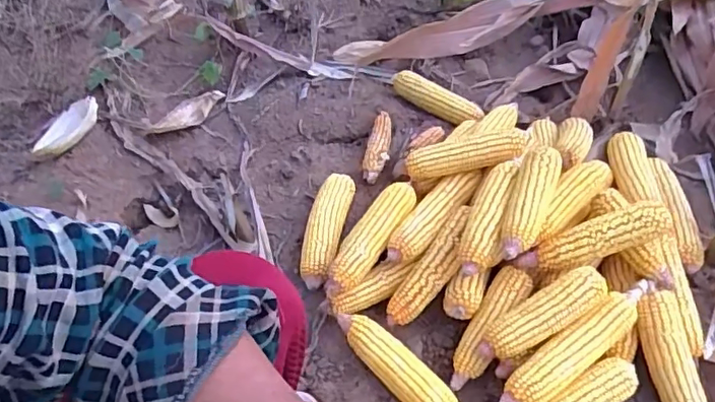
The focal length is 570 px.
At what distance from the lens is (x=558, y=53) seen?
1.19 meters

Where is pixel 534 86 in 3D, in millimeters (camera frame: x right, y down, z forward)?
(367, -237, 1172)

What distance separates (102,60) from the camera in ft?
4.51

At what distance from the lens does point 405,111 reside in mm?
1154

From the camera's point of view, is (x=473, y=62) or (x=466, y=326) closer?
(x=466, y=326)

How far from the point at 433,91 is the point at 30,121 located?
2.971 ft

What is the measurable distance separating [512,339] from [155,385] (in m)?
0.53

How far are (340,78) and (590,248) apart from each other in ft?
2.26

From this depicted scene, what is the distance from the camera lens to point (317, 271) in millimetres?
869

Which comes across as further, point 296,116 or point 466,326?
point 296,116

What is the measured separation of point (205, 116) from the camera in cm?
124.7

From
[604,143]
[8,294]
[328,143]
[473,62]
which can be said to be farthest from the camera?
[473,62]

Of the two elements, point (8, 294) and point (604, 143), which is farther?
point (604, 143)

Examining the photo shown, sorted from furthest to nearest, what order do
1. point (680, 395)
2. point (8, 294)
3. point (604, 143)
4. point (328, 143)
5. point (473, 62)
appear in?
1. point (473, 62)
2. point (328, 143)
3. point (604, 143)
4. point (680, 395)
5. point (8, 294)

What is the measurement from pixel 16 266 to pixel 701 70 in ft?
3.96

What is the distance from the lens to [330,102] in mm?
1196

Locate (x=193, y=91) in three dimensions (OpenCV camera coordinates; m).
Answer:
(-0.379, -0.252, 1.306)

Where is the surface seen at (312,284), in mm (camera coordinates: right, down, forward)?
(-68, 127, 854)

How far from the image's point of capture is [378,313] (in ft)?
2.78

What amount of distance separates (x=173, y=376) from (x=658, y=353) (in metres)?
0.66

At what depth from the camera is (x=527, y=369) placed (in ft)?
2.36

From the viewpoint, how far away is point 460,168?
0.90 metres

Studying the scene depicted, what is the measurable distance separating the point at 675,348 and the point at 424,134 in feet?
1.78
